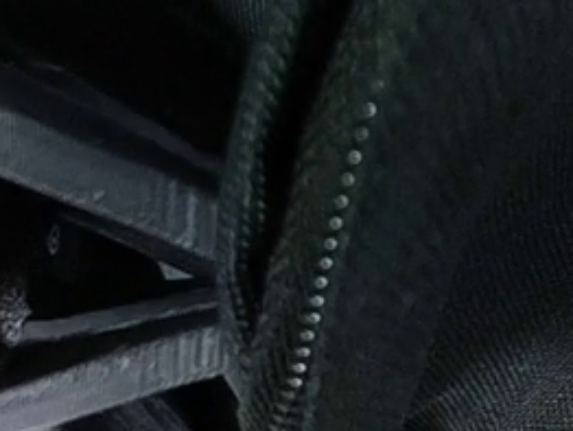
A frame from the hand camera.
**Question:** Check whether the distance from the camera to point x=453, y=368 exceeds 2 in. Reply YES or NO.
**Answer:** YES

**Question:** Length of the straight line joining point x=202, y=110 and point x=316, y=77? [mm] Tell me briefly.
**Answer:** The estimated distance from point x=316, y=77 to point x=202, y=110 is 54 mm.

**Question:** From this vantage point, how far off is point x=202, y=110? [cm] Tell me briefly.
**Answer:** The distance between the lens and point x=202, y=110 is 12.3 cm.

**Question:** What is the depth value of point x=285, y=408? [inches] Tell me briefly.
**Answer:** Point x=285, y=408 lies at roughly 3.0 in from the camera.

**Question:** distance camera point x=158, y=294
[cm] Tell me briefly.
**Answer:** The camera sees point x=158, y=294 at a depth of 12.5 cm.

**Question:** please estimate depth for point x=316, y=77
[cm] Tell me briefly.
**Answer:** Measured from the camera, point x=316, y=77 is 7.2 cm away.

